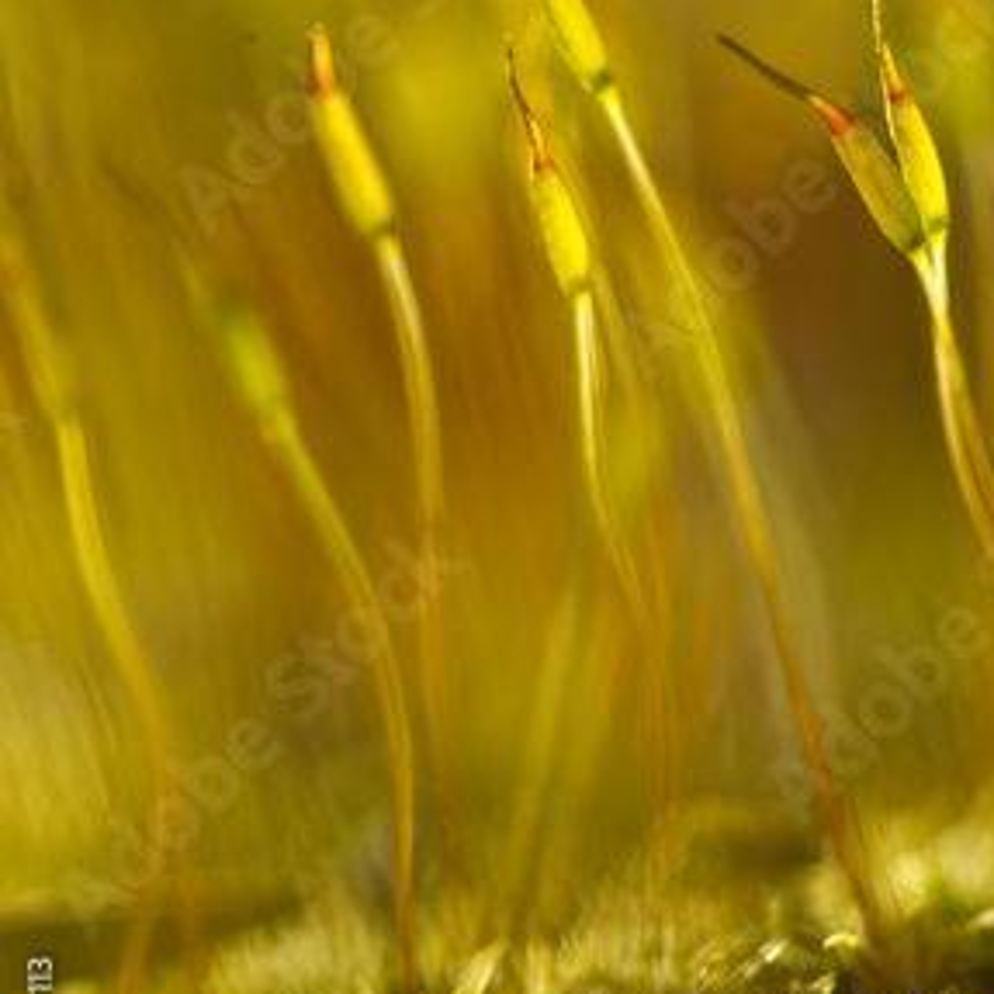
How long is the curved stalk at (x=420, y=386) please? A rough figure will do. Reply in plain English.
Estimated 10 millimeters.
